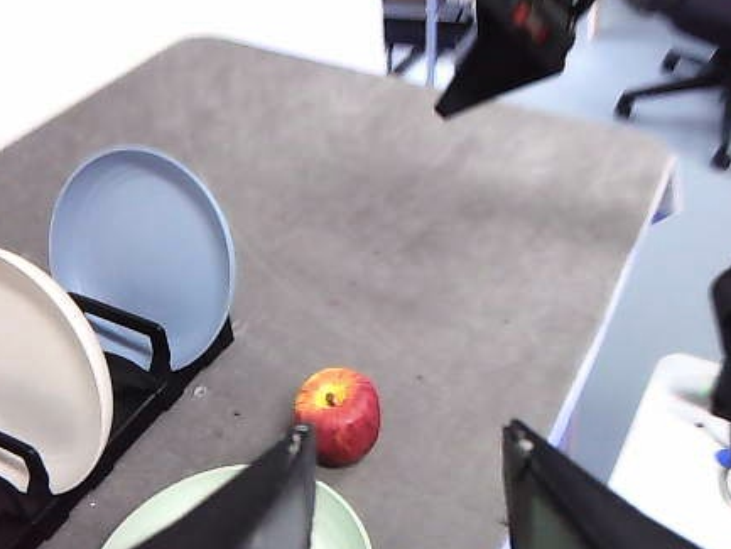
Prompt: Give me the range from the camera to the spot at pixel (54, 240). Give it in m.
Response: about 0.69 metres

Prompt: From where the camera sits, does the spot at pixel (497, 44) lie nearer than the spot at pixel (313, 249)? Answer yes or no.
Response: yes

Prompt: How far back from the lens is the spot at pixel (362, 458) (m)?
Response: about 0.62 metres

Prompt: how far apart the spot at pixel (362, 458) and the spot at pixel (497, 44)
Give it in m.
Response: about 0.34 metres

Prompt: Say the depth of the spot at pixel (564, 286). Give it in m.
Response: about 0.76 metres

Prompt: From this vantage point, how far off is the spot at pixel (137, 41) (m)?
Response: about 1.09 metres

